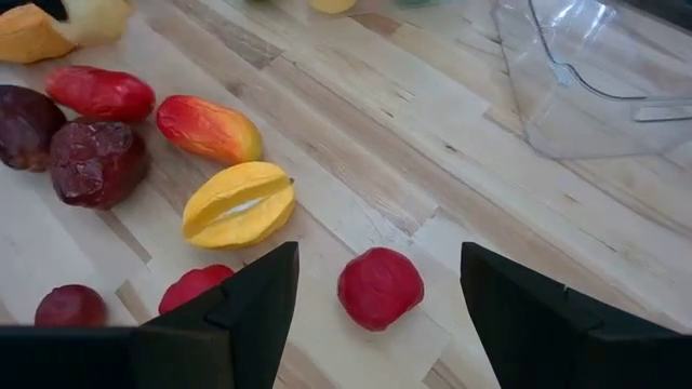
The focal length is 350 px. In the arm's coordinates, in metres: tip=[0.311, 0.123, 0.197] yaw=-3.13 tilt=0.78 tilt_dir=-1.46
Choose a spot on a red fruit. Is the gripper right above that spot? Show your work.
Red fruit: at (377, 286)
Going straight down, the gripper lands at: (381, 308)
Gap right in the picture ≈ -0.002 m
Gap up in the picture ≈ 0.015 m
Picture right, in the arm's axes = (cos(yaw), sin(yaw)) = (cos(-3.13), sin(-3.13)) = (-1.000, -0.012)
Picture up, in the arm's axes = (-sin(yaw), cos(yaw)) = (0.012, -1.000)
Move = gap right · picture right + gap up · picture up = -0.002 · (-1.000, -0.012) + 0.015 · (0.012, -1.000) = (0.002, -0.015) m
Goal = tip + move = (0.311, 0.123) + (0.002, -0.015) = (0.313, 0.108) m
Distance to move = √(0.002² + (-0.015)²) = 0.015 m
Lined up (within 0.02 m)? 0.015 < 0.02, so yes
